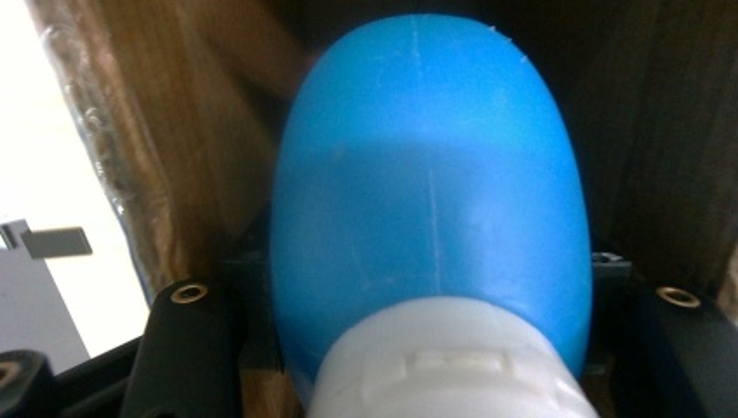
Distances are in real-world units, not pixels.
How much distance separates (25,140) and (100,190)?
52mm

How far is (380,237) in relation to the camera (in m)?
0.070

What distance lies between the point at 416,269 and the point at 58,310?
34.3 centimetres

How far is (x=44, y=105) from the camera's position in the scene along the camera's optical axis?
229mm

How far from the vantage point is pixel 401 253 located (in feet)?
0.226

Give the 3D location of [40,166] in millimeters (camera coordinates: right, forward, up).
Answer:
(-215, 246, 28)

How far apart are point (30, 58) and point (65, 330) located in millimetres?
206

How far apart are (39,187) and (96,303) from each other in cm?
9.6

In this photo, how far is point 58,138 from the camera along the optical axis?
23.7cm

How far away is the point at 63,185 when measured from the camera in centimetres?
25.0

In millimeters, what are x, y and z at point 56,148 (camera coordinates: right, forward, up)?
(-200, 240, 39)

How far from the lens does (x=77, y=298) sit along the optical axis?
28.7 cm

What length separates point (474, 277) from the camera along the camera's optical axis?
6.8cm

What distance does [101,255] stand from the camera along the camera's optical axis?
0.888ft

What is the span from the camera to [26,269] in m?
0.277

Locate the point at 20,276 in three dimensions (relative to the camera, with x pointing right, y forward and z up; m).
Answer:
(-0.260, 0.279, -0.050)
